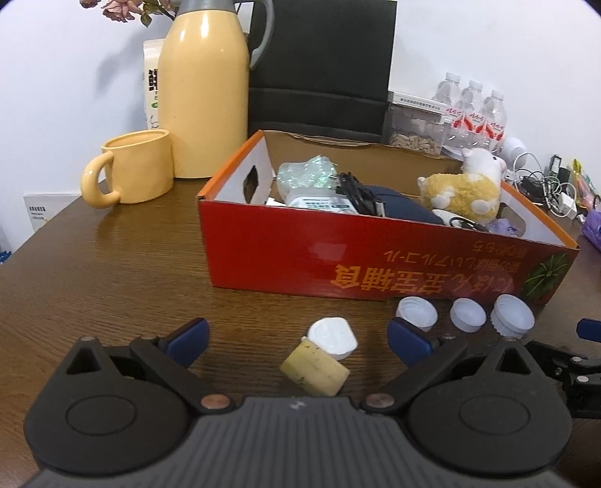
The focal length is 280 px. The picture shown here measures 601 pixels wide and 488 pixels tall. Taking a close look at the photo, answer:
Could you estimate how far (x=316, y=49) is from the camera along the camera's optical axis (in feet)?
1.29

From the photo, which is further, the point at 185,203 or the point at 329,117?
the point at 329,117

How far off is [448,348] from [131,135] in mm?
427

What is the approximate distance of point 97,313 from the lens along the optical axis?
0.541 feet

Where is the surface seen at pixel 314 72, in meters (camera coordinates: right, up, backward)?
(0.028, 0.309, -0.416)

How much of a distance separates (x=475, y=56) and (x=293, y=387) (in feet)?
2.35

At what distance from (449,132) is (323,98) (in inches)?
11.24

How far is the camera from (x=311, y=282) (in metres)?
0.19

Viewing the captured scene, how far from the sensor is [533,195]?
1.669 ft

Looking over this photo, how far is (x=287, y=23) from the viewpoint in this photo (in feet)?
1.21

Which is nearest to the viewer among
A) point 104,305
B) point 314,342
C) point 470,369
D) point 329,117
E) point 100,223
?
point 470,369

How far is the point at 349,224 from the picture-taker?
16.0cm

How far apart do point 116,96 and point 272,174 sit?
0.54 metres

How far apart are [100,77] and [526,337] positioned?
942 millimetres

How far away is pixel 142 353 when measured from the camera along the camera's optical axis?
7.8 cm

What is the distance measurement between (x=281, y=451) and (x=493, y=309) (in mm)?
226

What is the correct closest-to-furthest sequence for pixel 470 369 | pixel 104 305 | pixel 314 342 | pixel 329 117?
pixel 470 369, pixel 314 342, pixel 104 305, pixel 329 117

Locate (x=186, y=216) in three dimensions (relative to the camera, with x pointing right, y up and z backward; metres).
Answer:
(-0.122, 0.037, -0.288)

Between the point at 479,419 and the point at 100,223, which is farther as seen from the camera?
the point at 100,223

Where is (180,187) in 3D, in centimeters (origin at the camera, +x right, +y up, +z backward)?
(-16.1, 8.6, -35.3)

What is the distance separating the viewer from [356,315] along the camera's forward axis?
7.42 inches

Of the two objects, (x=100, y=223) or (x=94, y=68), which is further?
(x=94, y=68)

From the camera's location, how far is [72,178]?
65.3cm
